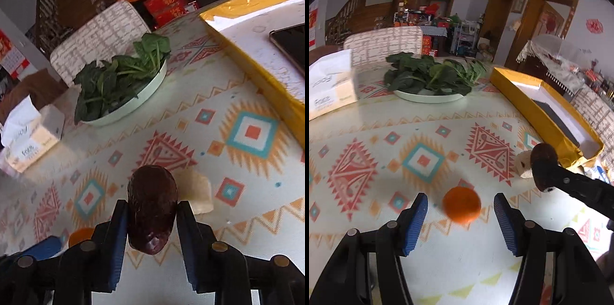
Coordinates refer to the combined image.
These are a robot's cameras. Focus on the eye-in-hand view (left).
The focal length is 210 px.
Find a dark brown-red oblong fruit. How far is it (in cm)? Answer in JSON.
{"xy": [152, 206], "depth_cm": 10.8}
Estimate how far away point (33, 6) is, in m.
3.47
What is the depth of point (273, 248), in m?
0.10
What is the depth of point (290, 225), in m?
0.10
